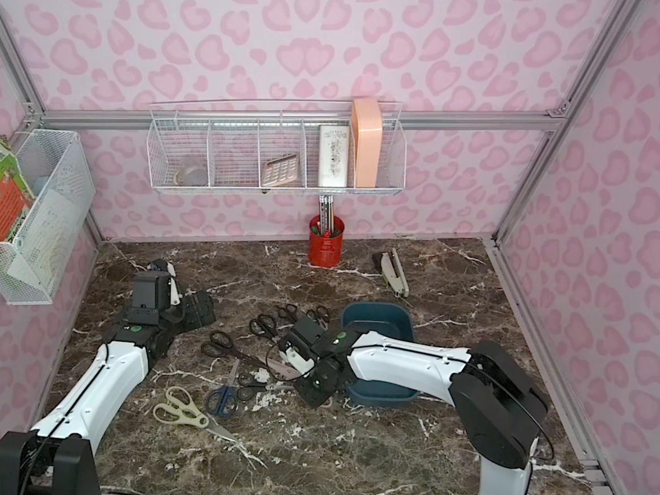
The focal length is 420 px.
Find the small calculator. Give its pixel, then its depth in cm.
(284, 170), 95.2 cm
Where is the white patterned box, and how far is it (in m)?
(333, 140), 0.940 m
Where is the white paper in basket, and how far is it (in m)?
(42, 250), 0.840 m
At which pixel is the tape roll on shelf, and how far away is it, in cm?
(191, 174), 94.4 cm
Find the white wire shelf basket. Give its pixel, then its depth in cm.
(317, 147), 95.5 cm
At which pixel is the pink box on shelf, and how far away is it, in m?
(367, 111), 0.843 m
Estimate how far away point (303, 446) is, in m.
0.862
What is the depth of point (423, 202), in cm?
118.3
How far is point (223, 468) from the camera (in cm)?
83.6
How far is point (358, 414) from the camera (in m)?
0.905
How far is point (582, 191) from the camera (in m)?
0.956
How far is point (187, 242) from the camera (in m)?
1.244
